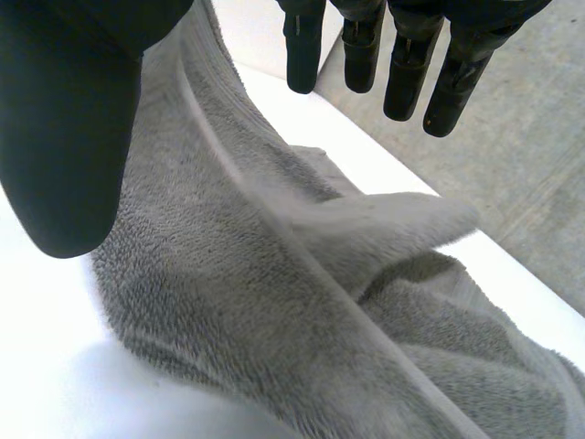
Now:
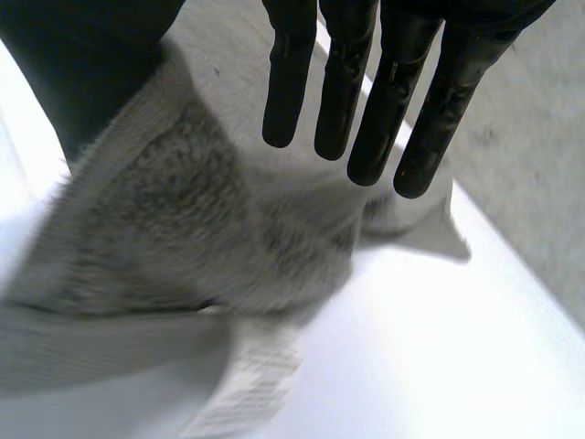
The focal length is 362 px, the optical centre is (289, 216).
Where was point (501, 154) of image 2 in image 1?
out of view
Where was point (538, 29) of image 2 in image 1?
out of view
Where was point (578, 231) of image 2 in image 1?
out of view
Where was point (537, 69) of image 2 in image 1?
out of view
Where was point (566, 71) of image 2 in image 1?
out of view
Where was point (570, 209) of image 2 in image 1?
out of view
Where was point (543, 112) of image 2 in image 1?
out of view
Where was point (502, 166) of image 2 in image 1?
out of view
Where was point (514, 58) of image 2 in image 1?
out of view
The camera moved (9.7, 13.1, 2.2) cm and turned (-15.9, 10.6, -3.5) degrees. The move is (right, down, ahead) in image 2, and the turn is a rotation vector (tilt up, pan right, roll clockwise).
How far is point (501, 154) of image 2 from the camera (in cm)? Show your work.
Same point in image 1: out of view, so can't triangulate
Depth ≈ 50.9 cm
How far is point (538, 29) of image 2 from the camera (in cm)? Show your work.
Same point in image 1: out of view, so can't triangulate
Depth ≈ 46.4 cm
